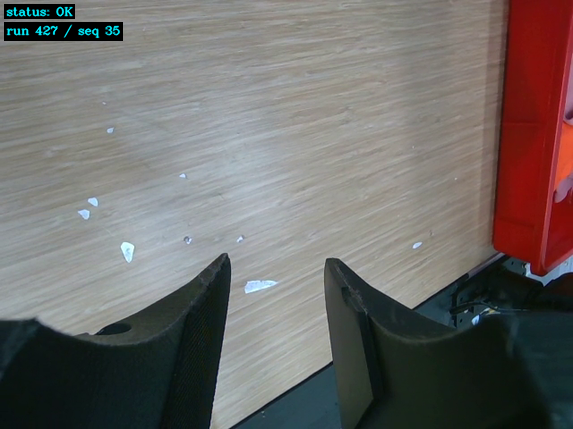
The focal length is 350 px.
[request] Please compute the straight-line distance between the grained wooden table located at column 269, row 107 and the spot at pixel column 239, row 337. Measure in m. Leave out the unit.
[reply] 0.218
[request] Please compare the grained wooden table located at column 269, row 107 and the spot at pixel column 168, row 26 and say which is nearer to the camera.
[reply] spot at pixel column 168, row 26
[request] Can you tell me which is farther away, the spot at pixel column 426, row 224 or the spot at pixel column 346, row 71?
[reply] spot at pixel column 426, row 224
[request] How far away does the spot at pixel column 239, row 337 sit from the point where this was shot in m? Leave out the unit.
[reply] 0.342
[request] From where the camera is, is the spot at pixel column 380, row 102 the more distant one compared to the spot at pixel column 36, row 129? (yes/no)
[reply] yes
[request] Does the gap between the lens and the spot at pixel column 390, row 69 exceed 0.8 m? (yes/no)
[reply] no
